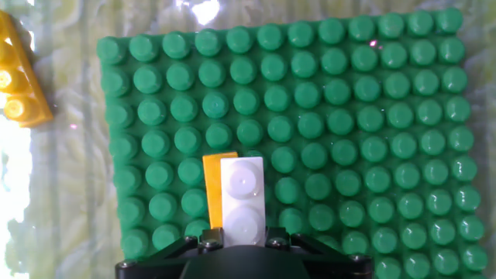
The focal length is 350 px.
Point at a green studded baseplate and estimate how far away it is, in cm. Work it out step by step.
Location: (326, 96)
Edge pixels: (115, 172), (472, 142)
Size in the image = √((472 − 115)² + (172 − 142)²) = 358 px
Physical size ≈ 36.8 cm
Distance from the camera = focal length × physical size ÷ size in the image = 350 × 36.8 ÷ 358 = 36.0 cm
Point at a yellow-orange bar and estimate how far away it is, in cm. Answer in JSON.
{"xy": [211, 159], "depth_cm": 31.1}
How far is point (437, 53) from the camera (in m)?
0.373
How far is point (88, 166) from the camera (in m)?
0.399
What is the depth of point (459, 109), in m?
0.368
